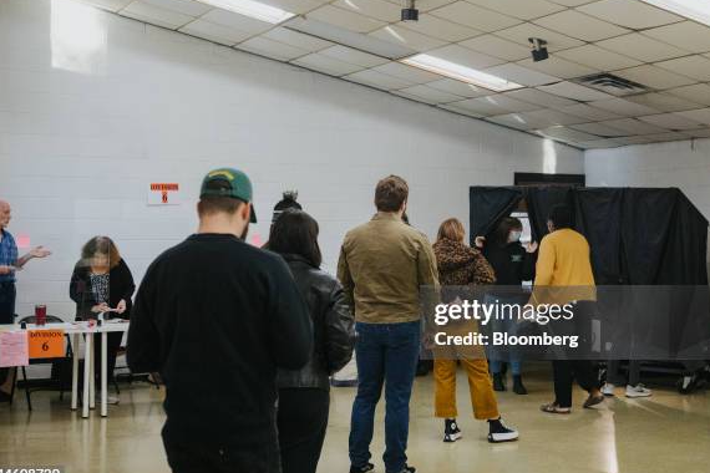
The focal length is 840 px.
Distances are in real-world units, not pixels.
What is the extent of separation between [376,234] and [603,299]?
3987mm

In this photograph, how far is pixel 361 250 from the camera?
169 inches

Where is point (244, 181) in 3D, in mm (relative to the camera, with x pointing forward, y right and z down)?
(2204, -290, -146)

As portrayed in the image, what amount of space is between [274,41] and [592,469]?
15.3 ft

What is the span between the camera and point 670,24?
512cm

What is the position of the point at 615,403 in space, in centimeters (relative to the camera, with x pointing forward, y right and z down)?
(673, 209, 134)

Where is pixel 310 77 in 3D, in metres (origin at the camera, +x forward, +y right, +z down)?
(8.42, -0.44, -1.60)

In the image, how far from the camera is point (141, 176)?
7840mm

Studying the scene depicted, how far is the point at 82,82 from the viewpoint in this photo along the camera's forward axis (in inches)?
302

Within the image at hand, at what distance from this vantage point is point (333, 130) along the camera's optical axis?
8.52 m

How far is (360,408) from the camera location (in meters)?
4.35

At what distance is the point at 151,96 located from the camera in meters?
7.88

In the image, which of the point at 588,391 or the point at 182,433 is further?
the point at 588,391

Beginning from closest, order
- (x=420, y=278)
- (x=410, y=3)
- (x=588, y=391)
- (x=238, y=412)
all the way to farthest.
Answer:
(x=238, y=412) < (x=420, y=278) < (x=410, y=3) < (x=588, y=391)

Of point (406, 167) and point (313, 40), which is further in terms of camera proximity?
point (406, 167)

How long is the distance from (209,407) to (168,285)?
1.05 feet

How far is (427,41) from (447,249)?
2.02 meters

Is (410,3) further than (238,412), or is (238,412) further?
(410,3)

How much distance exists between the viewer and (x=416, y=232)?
4334 mm

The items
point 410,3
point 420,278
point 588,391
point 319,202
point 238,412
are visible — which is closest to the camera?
point 238,412

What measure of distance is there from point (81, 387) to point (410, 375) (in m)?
3.94

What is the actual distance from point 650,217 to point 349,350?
530 centimetres

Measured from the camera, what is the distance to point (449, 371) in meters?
5.08
